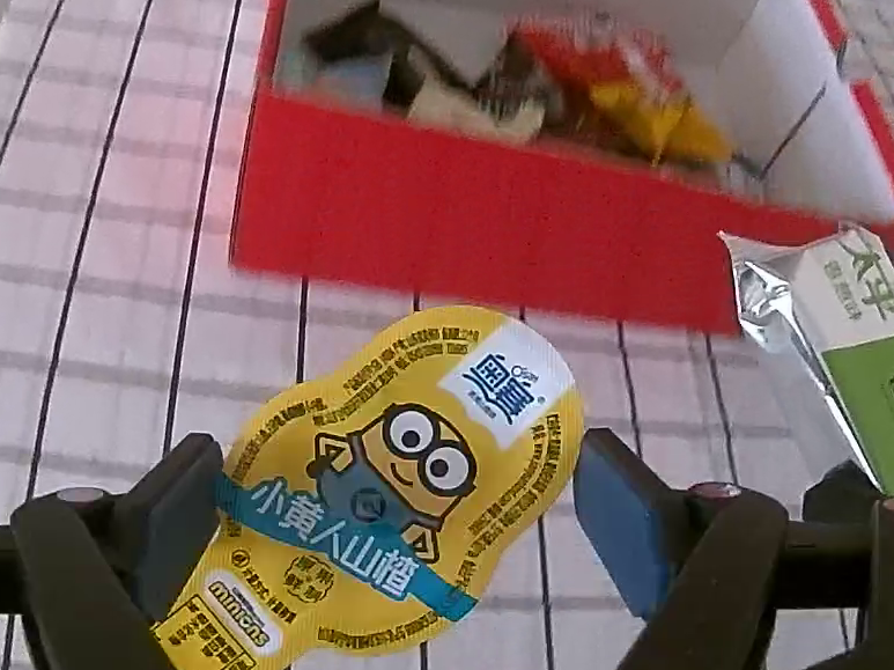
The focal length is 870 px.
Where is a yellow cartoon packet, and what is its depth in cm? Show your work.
Position in the image: (372, 498)
Edge pixels: (292, 387), (440, 631)
Span in the image = sqrt((440 - 292)**2 + (631 - 387)**2) = 285 px
Real span ~ 5.0 cm
Depth = focal length * real span / span in the image = 870 * 5.0 / 285 = 15.3 cm
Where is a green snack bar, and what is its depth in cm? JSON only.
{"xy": [848, 358], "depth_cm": 17.6}
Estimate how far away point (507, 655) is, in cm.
27.6
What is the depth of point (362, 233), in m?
0.318
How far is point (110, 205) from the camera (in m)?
0.346
